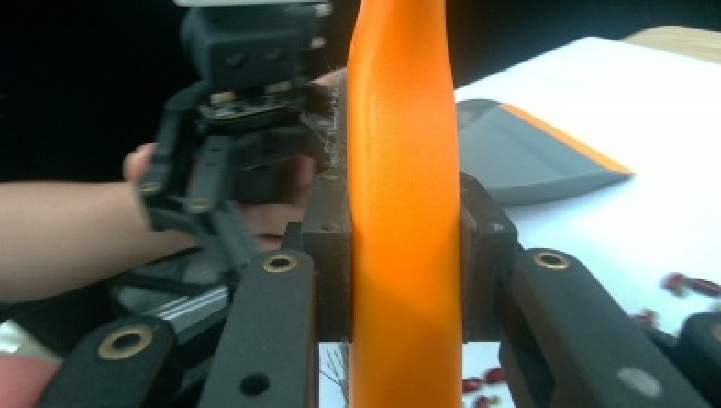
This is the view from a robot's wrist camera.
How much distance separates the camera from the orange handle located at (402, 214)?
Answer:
7.1 cm
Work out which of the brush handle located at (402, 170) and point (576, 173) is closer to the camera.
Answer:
The brush handle located at (402, 170)
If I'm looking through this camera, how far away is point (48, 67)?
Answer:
72.5 cm
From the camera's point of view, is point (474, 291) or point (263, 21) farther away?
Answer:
Point (263, 21)
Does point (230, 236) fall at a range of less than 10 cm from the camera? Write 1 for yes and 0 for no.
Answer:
0
